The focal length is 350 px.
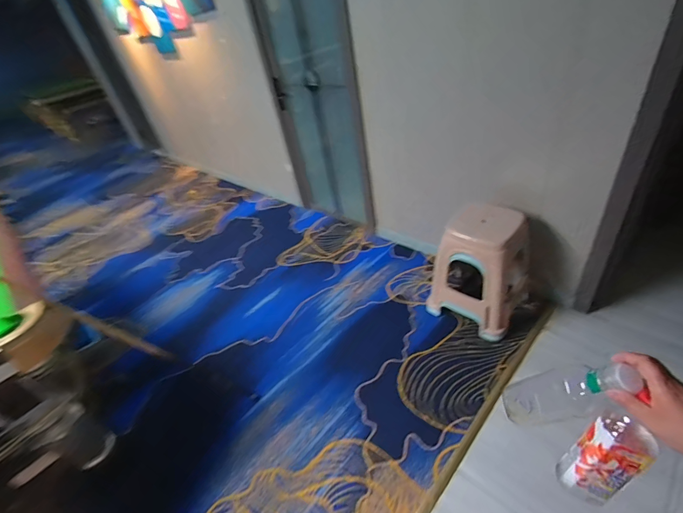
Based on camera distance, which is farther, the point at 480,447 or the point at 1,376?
the point at 480,447

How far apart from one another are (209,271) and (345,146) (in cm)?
131.7

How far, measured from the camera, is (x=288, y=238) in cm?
262.5

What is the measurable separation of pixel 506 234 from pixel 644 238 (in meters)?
0.901

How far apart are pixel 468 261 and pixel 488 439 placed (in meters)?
0.697

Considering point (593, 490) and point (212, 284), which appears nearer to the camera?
point (593, 490)

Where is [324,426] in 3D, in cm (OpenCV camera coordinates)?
(-7.3, 73.3, 149.3)

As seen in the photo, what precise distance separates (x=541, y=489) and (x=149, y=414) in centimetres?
155.3

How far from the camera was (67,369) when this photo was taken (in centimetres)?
130.2

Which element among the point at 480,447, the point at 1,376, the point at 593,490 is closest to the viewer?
the point at 593,490

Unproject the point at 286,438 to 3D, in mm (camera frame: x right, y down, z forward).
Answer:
(-236, 785, 1489)

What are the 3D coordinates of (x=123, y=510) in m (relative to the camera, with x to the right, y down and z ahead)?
(-0.867, 1.009, 1.376)

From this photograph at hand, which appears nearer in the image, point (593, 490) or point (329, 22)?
point (593, 490)

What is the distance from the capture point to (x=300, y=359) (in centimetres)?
175.4

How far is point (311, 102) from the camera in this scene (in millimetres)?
2174

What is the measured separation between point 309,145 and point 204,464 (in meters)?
1.958

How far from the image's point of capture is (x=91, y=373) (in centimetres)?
164.9

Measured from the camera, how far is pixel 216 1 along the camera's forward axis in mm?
2260

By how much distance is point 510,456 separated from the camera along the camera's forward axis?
1.236 meters

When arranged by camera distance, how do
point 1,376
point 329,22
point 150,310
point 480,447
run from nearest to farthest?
point 1,376 < point 480,447 < point 329,22 < point 150,310

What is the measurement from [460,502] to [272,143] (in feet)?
8.282

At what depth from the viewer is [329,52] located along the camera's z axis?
6.368 ft

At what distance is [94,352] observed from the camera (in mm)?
1683
